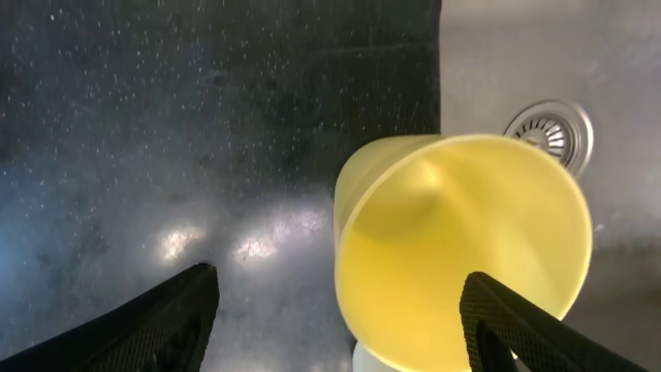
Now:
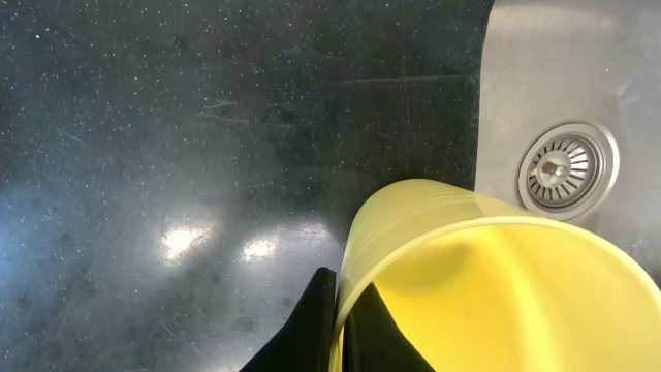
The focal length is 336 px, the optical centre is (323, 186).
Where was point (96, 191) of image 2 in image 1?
[106, 155]
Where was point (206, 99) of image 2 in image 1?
[200, 70]
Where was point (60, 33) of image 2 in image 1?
[72, 15]
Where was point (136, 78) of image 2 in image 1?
[139, 52]
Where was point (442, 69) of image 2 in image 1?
[405, 38]
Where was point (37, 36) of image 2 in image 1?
[52, 18]
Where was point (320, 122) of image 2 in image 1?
[301, 88]
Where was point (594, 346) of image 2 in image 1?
[530, 249]
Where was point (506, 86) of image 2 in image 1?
[462, 51]
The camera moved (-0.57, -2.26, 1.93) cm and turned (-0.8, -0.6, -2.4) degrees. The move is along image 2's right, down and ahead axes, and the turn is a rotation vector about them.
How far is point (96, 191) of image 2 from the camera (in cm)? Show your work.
Same point in image 1: (106, 155)
Lens distortion: small
Without the rotation = (106, 155) rotated by (0.8, 0.6, 2.4) degrees = (112, 142)
Disparity in y = 142 - 191 = -49 px
Pixels from centre = 142 - 186 = -44 px
Depth = (focal length * move down - pixels from centre * move ahead) / disparity = (336 * (-2.26) - (-44) * 1.93) / (-49) = (-759.36 - (-84.92)) / (-49) = -674.44 / (-49) = 13.8 cm
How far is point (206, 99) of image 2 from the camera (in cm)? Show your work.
Same point in image 1: (200, 70)
Lens distortion: small
Without the rotation = (200, 70) rotated by (0.8, 0.6, 2.4) degrees = (208, 60)
Disparity in y = 60 - 99 = -39 px
Pixels from centre = 60 - 186 = -126 px
Depth = (focal length * move down - pixels from centre * move ahead) / disparity = (336 * (-2.26) - (-126) * 1.93) / (-39) = (-759.36 - (-243.18)) / (-39) = -516.18 / (-39) = 13.2 cm
